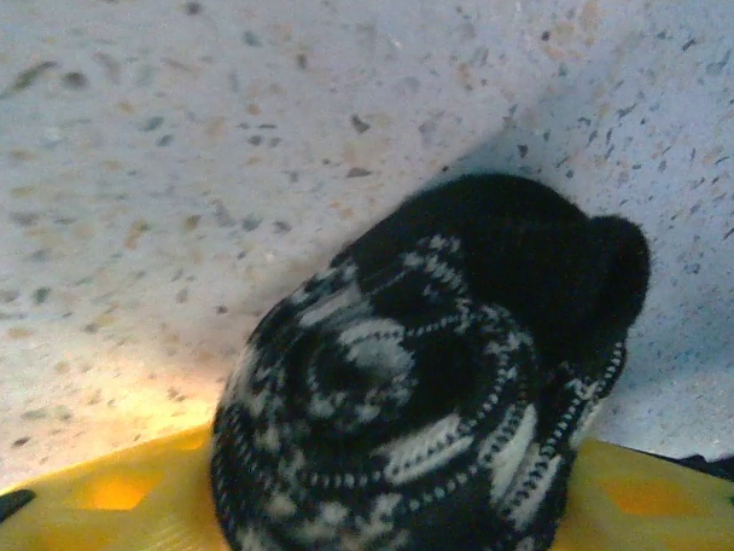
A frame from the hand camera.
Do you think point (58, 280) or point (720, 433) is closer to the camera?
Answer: point (58, 280)
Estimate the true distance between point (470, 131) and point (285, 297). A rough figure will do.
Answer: 42 millimeters
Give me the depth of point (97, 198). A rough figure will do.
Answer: 63 millimeters
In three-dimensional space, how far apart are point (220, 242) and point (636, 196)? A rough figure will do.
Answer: 85 millimeters
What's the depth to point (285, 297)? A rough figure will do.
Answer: 83 millimeters
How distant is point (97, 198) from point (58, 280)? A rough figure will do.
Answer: 15 millimeters
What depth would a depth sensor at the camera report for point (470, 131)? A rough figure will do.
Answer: 76 millimeters
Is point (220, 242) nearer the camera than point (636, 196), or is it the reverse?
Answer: point (220, 242)
